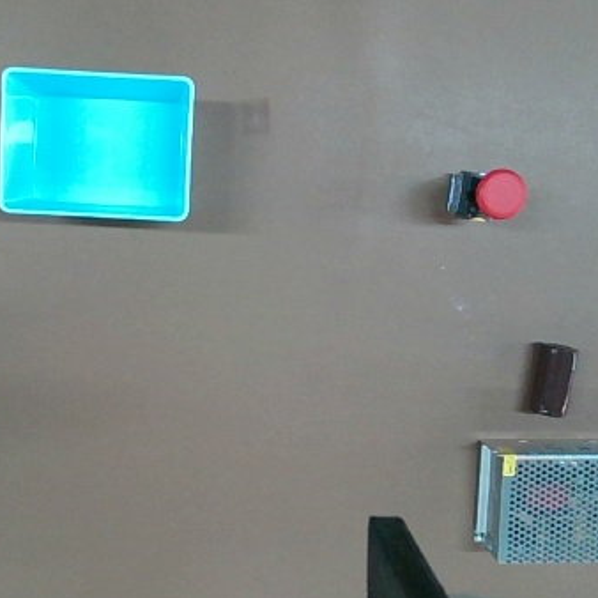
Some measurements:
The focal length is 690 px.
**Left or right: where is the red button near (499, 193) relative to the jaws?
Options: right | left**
right

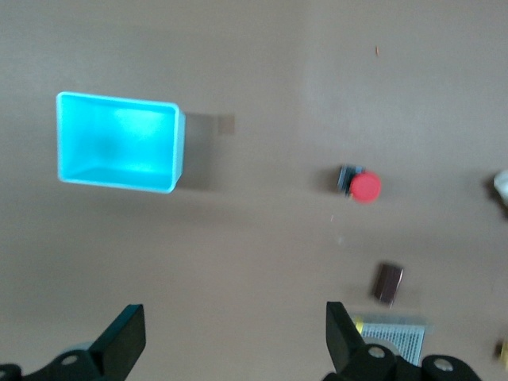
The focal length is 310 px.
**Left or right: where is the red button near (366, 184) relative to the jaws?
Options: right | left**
right

